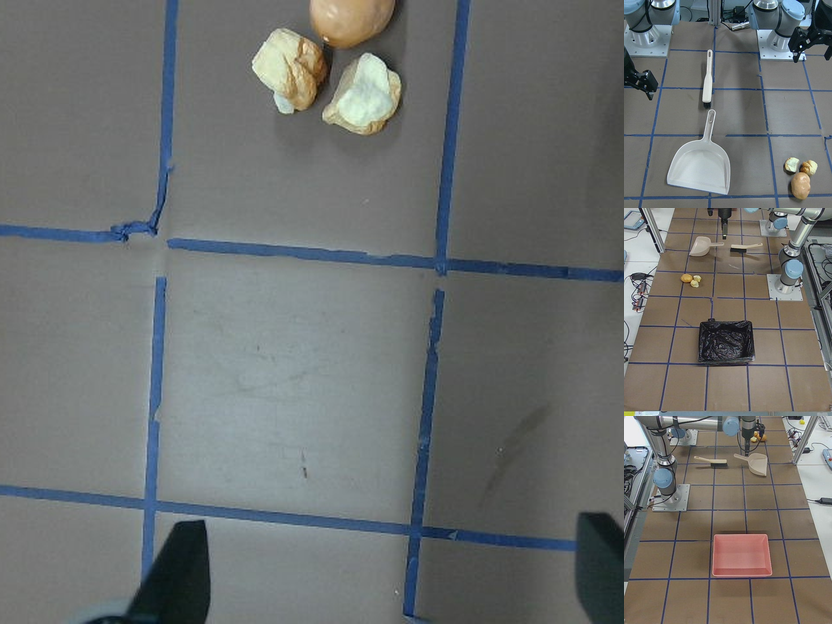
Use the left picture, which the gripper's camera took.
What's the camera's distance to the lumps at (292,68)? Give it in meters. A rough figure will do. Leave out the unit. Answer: 0.46
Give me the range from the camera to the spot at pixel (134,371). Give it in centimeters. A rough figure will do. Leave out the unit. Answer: 55
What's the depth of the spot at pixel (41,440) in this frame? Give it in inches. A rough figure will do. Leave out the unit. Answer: 22
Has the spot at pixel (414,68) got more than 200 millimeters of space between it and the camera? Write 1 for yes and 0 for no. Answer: 1
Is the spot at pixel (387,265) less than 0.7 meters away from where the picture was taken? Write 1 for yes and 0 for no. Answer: 1
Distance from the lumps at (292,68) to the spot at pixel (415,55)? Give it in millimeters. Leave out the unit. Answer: 107
